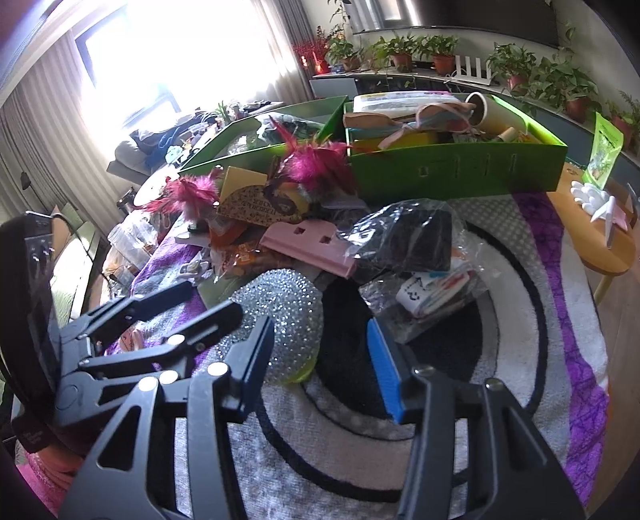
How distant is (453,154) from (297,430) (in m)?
0.27

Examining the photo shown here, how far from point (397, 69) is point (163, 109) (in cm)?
224.6

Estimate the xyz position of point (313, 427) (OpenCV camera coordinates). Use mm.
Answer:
(-6, 115, 140)

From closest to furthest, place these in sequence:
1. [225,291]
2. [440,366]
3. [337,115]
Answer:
1. [440,366]
2. [225,291]
3. [337,115]

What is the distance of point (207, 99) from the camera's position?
1984 millimetres

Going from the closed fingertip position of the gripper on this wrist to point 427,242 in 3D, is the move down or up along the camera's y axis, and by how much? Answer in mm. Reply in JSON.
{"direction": "up", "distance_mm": 49}

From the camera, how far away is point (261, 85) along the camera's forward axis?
2.18 metres

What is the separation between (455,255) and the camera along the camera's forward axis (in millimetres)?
164

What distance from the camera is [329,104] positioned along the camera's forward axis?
1.262 ft

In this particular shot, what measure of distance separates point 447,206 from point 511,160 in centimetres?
13.1

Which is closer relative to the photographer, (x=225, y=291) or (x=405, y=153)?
(x=405, y=153)

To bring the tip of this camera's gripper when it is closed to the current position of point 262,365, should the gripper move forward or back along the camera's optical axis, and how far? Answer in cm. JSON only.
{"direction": "back", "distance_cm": 4.3}

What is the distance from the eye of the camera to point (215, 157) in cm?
42.3

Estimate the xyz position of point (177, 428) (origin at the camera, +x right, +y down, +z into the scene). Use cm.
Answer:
(-12.9, 15.0, 15.2)

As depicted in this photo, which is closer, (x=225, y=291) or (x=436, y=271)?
(x=436, y=271)

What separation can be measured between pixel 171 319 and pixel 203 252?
0.09m

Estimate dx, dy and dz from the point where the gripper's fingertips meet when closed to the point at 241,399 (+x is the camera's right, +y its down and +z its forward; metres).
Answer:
(-0.025, 0.005, -0.067)

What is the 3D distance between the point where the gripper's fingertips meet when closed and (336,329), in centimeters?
5.9

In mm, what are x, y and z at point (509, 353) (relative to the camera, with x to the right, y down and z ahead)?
(134, 66, 128)

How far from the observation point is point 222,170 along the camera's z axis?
282mm

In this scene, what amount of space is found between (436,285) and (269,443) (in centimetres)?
16.9

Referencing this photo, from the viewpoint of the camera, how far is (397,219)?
0.504 ft

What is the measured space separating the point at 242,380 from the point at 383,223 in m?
0.12

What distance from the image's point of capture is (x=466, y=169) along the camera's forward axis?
207mm

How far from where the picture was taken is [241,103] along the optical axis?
2.19 meters

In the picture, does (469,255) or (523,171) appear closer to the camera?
(469,255)

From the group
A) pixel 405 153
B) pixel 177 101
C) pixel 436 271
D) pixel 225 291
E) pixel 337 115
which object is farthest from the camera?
pixel 177 101
